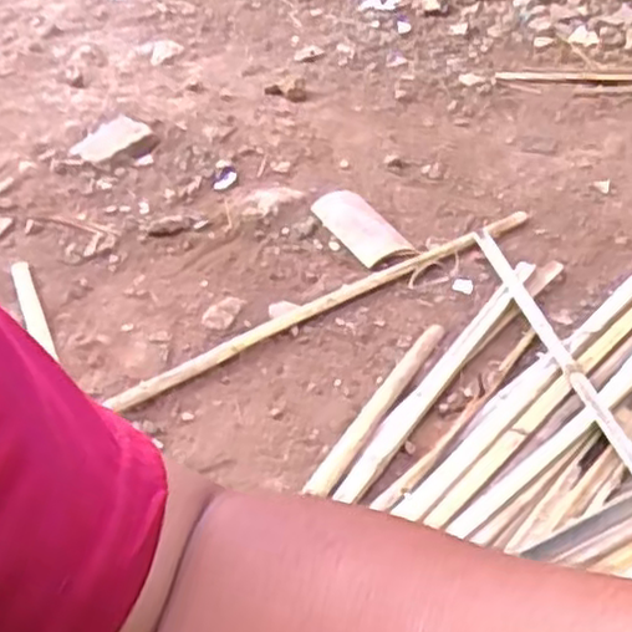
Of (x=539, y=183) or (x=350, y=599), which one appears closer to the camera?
(x=350, y=599)

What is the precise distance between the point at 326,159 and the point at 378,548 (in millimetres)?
1385

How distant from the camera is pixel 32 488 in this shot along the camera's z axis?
0.254m

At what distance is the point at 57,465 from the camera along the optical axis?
261 mm

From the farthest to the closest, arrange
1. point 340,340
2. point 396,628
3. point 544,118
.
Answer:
1. point 544,118
2. point 340,340
3. point 396,628

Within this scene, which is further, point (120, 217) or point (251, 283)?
point (120, 217)

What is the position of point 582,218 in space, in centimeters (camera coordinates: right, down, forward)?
(42.8, -15.7, 136.9)

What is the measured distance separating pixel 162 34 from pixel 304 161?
0.662 metres

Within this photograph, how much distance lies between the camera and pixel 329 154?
1604 mm

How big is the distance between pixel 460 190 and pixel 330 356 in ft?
1.557

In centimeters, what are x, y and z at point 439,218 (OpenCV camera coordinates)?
(19.9, -15.7, 138.4)

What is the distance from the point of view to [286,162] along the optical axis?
158.2 cm

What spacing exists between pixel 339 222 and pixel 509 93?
0.625 metres

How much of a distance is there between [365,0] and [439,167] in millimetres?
926

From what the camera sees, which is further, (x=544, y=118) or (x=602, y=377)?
(x=544, y=118)

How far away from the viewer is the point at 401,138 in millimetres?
1608

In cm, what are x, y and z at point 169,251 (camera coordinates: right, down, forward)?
(-22.5, -9.9, 136.9)

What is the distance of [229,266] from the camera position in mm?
1319

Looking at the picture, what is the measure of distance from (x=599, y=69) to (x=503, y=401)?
3.624 ft

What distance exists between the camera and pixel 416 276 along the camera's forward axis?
1239 millimetres

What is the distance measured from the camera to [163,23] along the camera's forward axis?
2128 mm

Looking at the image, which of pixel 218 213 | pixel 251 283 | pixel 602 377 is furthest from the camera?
pixel 218 213

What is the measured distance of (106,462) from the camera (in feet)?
0.896
